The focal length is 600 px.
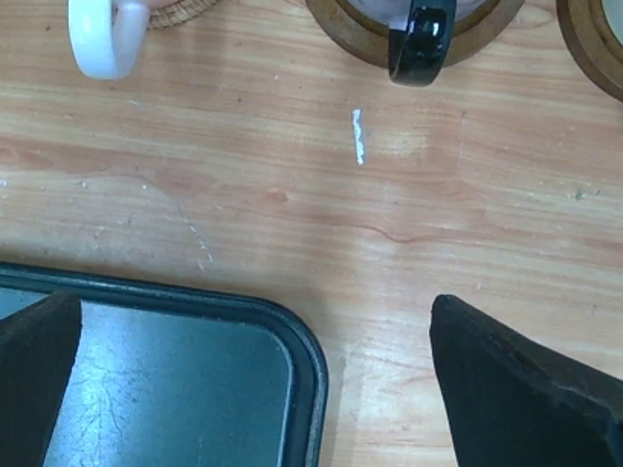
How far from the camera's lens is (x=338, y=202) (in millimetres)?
283

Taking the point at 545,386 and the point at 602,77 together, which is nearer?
the point at 545,386

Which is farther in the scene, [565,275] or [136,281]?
[565,275]

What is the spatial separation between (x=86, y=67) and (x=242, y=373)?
6.02 inches

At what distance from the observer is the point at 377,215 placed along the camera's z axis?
0.930 feet

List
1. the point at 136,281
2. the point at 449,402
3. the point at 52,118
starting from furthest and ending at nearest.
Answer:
the point at 52,118, the point at 136,281, the point at 449,402

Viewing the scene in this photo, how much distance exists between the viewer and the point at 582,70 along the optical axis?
0.29 meters

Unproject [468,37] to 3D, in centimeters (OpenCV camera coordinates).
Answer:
(7.1, -8.9, 27.3)

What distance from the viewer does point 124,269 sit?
0.28m

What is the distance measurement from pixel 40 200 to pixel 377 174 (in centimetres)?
16.2

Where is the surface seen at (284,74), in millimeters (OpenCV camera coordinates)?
(-13, -76, 281)

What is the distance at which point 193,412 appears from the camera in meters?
0.28

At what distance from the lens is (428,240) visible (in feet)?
0.93

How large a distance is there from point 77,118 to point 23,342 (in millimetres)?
189

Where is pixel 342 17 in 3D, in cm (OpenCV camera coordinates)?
(1.4, -9.8, 27.0)

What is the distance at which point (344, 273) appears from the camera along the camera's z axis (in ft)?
0.93

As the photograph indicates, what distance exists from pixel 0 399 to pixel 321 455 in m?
0.20

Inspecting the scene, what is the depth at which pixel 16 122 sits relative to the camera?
0.28 metres

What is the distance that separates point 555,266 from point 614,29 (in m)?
0.11

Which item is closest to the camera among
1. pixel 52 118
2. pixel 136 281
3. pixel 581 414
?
pixel 581 414

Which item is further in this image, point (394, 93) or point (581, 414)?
point (394, 93)

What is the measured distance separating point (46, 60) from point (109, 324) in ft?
0.43

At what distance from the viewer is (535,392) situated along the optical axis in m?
0.09
